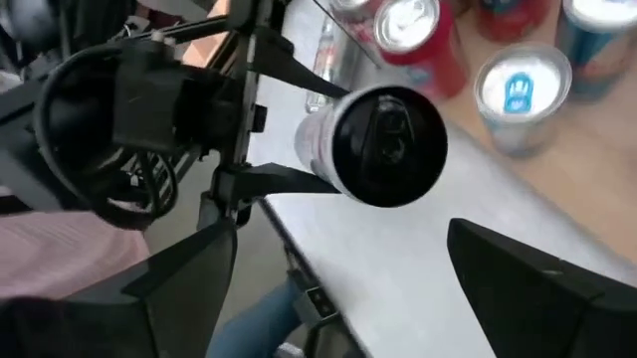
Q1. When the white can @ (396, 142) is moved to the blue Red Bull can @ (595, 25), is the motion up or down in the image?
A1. Up

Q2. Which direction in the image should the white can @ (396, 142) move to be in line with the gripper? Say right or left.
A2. Left

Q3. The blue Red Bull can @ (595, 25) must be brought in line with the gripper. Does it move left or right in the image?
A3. Left

